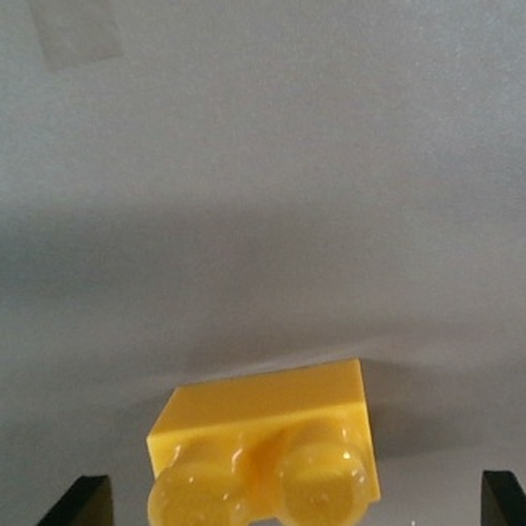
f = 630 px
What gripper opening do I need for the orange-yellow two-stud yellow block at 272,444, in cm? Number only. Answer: 5.8
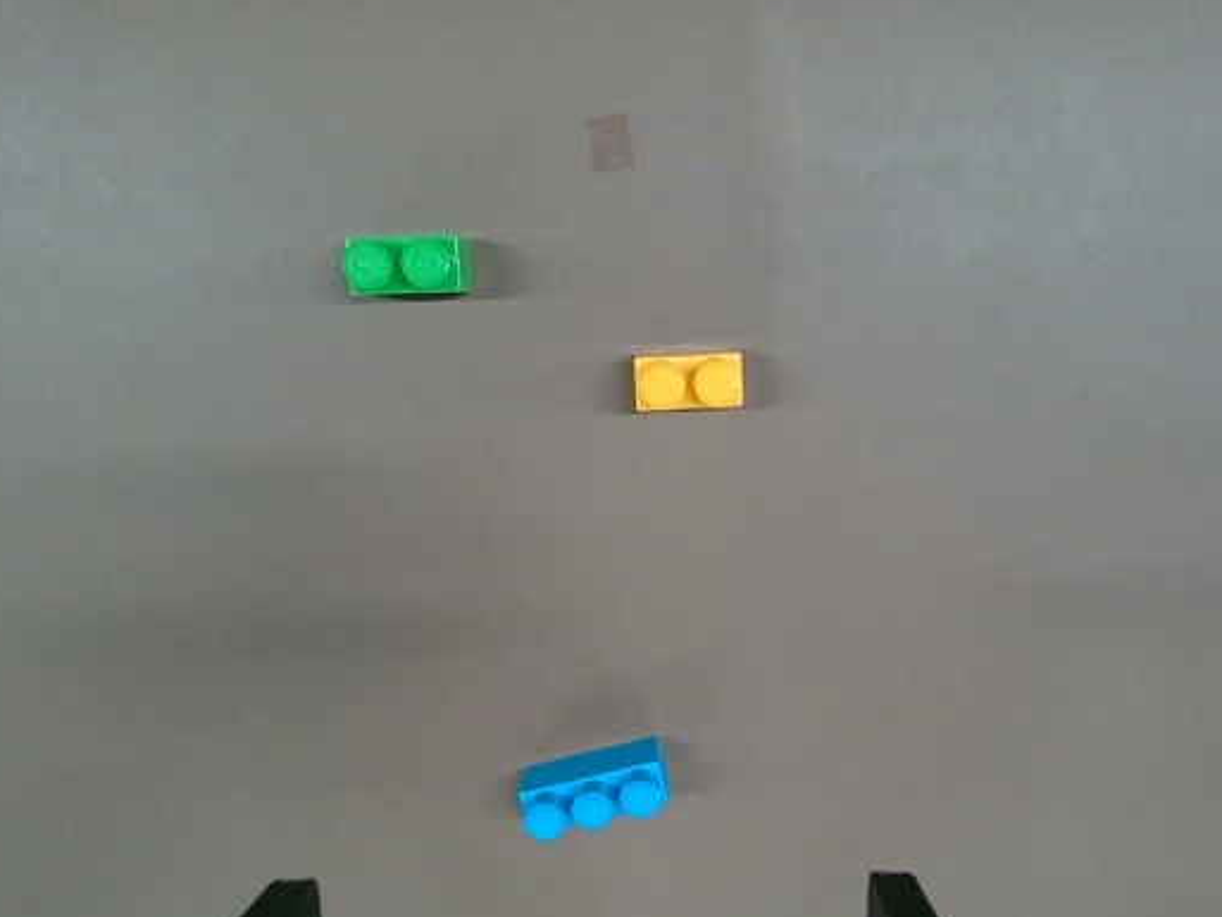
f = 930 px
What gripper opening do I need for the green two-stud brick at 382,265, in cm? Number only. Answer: 3.3
